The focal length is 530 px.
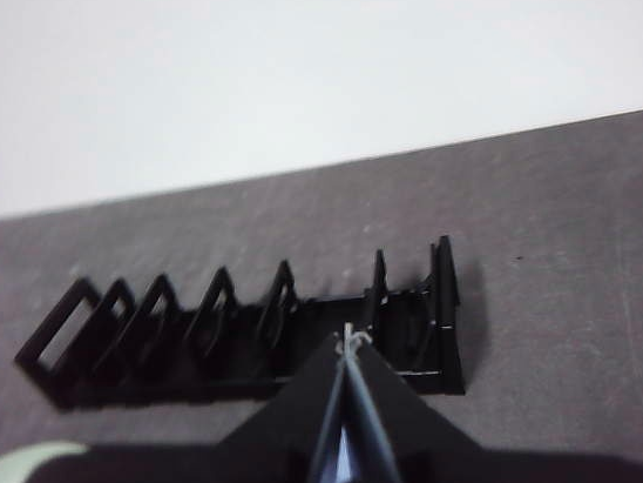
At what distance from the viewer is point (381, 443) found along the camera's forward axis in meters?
0.083

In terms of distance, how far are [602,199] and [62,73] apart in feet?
2.490

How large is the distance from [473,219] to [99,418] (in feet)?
1.476

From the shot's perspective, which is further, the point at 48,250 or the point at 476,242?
the point at 48,250

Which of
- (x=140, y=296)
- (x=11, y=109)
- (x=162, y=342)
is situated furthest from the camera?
(x=11, y=109)

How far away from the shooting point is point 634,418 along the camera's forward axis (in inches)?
14.71

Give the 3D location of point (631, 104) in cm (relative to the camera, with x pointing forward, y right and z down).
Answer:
(71.5, 43.0, -19.0)

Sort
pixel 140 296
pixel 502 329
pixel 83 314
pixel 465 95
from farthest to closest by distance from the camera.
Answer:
pixel 465 95 → pixel 140 296 → pixel 83 314 → pixel 502 329

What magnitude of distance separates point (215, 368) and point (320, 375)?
1.436 ft

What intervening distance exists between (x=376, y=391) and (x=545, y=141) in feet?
2.309

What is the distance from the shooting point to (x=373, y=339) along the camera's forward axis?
467 millimetres

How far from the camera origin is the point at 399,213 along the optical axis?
2.199 feet

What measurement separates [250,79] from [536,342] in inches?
21.34

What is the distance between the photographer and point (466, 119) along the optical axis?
30.13 inches

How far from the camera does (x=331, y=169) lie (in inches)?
32.19

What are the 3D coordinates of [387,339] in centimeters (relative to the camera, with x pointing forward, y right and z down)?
(48.9, 6.2, 9.1)

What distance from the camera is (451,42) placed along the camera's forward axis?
2.316 ft

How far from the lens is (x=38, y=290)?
29.35 inches

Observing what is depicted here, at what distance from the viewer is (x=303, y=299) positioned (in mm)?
550

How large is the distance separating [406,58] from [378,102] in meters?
0.075

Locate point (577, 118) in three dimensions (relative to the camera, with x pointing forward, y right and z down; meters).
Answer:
(0.741, 0.366, -0.176)

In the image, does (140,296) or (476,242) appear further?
(140,296)

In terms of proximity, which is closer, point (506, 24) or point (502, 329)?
point (502, 329)
